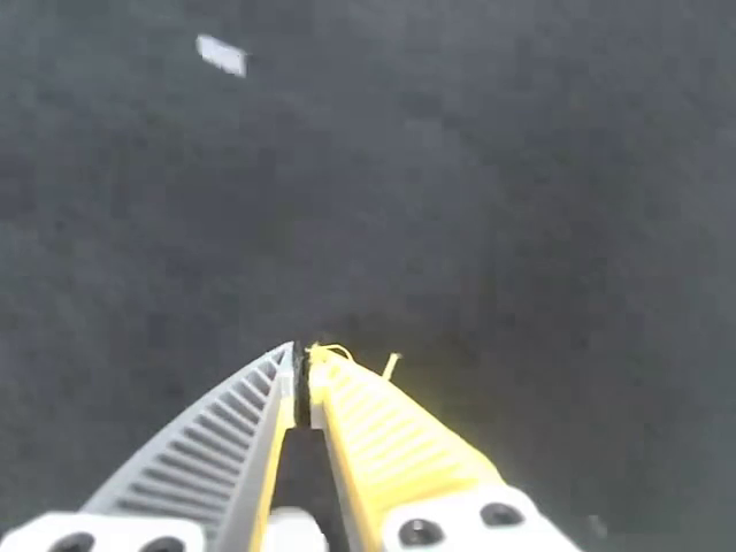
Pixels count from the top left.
Input: Checking: how far is the spot at pixel [727, 220] from my camera right now? Answer in millimetres. A rough figure will do.
Output: 146mm
Input: Which one is farther, camera-wise: the spot at pixel [122, 255] or the spot at pixel [67, 485]?
Output: The spot at pixel [67, 485]
Input: Is the spot at pixel [327, 217] more remote from the camera than the spot at pixel [621, 535]?
Output: No
Input: I want to know how far the spot at pixel [92, 326] is from the camera. Answer in millimetres. A rough figure will do.
Output: 141mm
Input: Range to the spot at pixel [56, 291]? Answer in millimetres. A rough figure will do.
Output: 136mm
